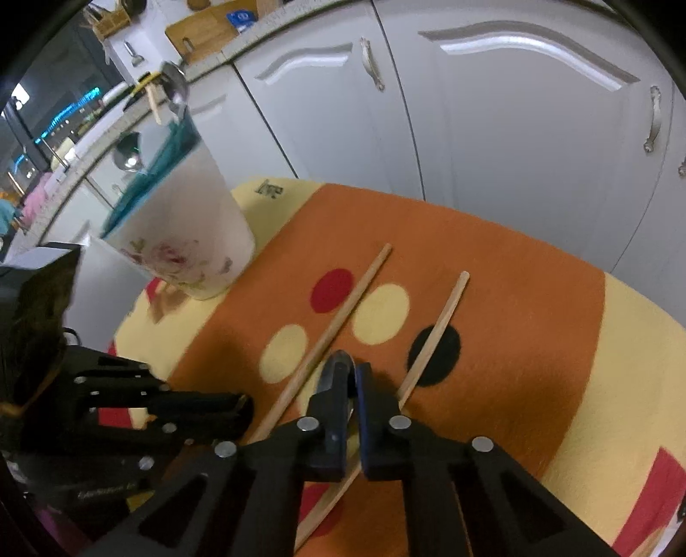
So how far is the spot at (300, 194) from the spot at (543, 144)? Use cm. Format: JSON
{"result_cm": 36.3}
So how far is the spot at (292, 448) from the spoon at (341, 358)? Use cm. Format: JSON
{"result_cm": 6.2}
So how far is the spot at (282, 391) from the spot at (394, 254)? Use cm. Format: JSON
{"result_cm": 11.5}
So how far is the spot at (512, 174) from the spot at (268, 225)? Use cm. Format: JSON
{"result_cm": 39.8}
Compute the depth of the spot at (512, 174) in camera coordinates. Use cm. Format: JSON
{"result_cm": 34.1}
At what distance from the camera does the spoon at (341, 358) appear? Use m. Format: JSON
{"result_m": 0.126}
